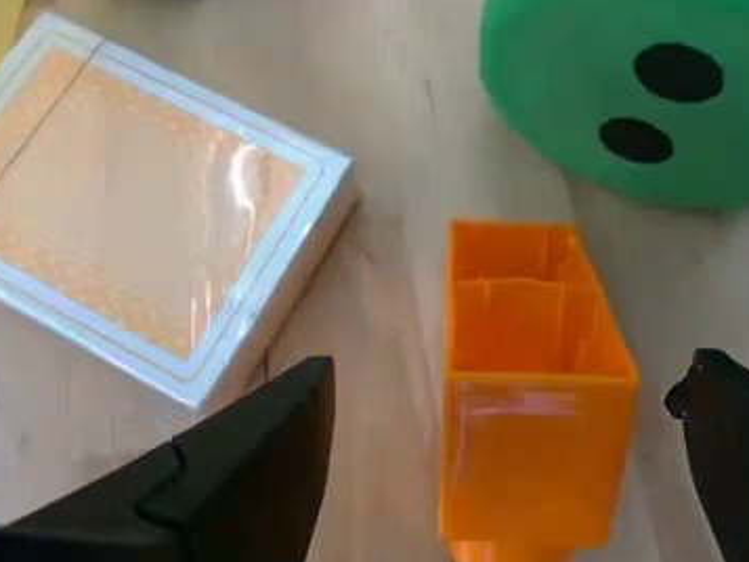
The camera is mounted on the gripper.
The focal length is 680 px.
Which side of the image, left or right, is nearer to the orange block at (529, 393)? right
Starting at the middle of the photo, does the path to the green die at (735, 15) head towards or away from the left border? away from
Shove the orange block at (529, 393) away from the green die at (735, 15): does it go right or left in this picture? left
